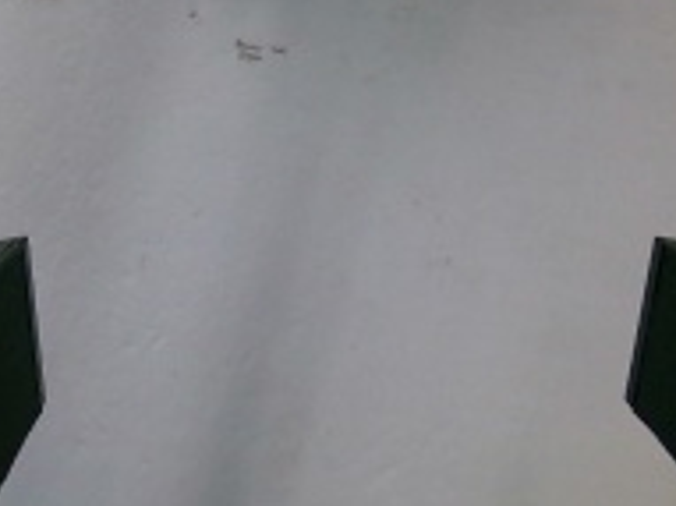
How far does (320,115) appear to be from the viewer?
0.799 feet

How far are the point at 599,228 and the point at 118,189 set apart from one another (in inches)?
5.98

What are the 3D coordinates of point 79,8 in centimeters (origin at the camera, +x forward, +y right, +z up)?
(23.7, -8.2, 7.7)

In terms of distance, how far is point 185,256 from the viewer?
0.232 meters

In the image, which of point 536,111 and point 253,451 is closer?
point 253,451

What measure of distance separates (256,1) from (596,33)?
0.112 metres

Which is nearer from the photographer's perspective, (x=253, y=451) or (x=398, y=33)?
(x=253, y=451)

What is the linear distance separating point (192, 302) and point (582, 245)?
0.124 metres

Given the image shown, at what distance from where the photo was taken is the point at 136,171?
23.3cm

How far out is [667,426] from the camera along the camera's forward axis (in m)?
0.104

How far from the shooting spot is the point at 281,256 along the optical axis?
23.6 cm

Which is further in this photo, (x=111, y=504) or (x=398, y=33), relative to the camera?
(x=398, y=33)

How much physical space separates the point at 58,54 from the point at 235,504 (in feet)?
0.487

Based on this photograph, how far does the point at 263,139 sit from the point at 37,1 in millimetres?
84

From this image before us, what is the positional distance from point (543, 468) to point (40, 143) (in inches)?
7.23

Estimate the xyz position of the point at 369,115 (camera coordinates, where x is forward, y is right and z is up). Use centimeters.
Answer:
(24.6, 0.9, 4.4)

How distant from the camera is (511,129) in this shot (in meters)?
0.252

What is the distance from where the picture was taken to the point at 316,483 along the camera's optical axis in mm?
229

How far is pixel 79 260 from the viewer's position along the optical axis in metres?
0.227

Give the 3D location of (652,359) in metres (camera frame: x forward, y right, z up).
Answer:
(0.111, 0.044, -0.015)

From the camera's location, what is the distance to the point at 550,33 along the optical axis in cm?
25.8
